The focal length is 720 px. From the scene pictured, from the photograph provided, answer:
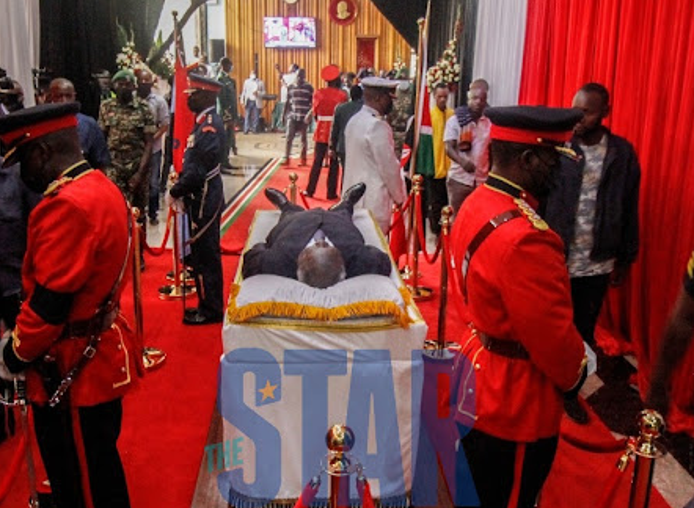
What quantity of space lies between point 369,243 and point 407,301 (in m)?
1.02

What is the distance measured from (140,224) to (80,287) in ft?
12.4

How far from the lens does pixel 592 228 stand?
4.14m

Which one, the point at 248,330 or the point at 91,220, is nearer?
the point at 91,220

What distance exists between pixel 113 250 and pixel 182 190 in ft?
9.38

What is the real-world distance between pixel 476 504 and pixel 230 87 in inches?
525

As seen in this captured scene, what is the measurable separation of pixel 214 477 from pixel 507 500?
1462mm

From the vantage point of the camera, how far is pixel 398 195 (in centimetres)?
553

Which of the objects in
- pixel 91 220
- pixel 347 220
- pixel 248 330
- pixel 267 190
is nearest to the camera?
pixel 91 220

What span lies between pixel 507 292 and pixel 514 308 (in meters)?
0.05

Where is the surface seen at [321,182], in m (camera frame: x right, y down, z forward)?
(-0.43, -1.13, 11.53)

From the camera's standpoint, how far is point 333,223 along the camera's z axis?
3.75m

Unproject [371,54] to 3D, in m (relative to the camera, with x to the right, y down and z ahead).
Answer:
(0.70, -6.07, 22.18)

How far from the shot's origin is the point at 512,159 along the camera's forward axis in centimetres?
223

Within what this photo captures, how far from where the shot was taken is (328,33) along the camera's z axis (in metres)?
22.0

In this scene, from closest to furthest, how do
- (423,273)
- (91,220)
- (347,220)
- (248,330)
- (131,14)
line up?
(91,220) → (248,330) → (347,220) → (423,273) → (131,14)

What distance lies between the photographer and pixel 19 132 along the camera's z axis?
2157 millimetres

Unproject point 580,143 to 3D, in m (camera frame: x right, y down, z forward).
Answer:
(1.29, -0.62, 4.15)

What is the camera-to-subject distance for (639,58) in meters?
4.87

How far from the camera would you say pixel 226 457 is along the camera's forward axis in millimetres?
2964

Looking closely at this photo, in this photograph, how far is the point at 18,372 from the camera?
216 cm

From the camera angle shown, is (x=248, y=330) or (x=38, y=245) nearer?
(x=38, y=245)

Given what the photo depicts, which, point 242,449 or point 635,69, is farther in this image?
point 635,69
